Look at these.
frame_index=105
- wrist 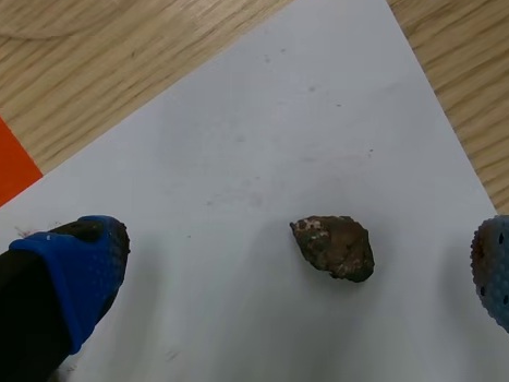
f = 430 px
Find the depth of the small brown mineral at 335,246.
12.1 centimeters
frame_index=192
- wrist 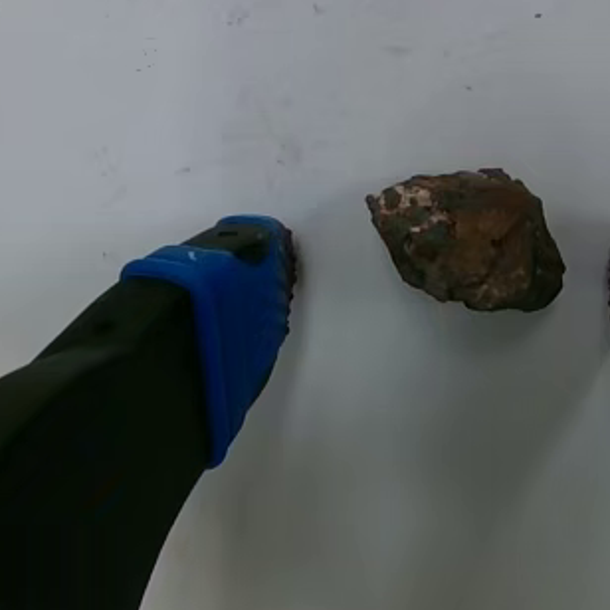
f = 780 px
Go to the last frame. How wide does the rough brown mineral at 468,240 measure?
2.1 centimeters
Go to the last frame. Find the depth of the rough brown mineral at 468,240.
9.7 centimeters
